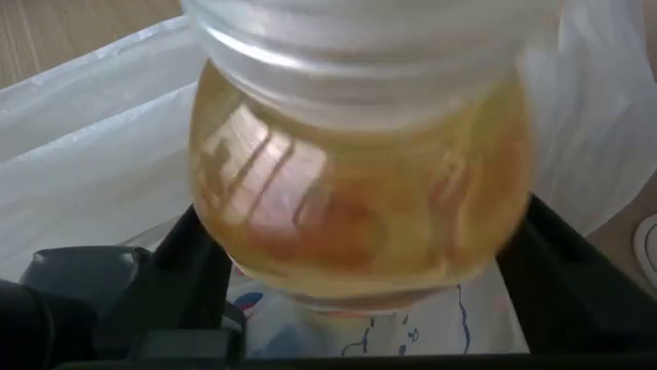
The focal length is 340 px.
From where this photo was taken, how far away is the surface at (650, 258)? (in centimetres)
17 centimetres from the camera.
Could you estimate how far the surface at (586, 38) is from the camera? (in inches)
Roughly 8 inches.
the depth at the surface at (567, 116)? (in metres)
0.22 metres.
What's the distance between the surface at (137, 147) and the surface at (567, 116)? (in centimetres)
roughly 26 centimetres
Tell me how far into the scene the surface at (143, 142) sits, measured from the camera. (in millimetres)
The surface at (143, 142) sits about 175 millimetres away.
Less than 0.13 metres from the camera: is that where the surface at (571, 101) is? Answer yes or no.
no
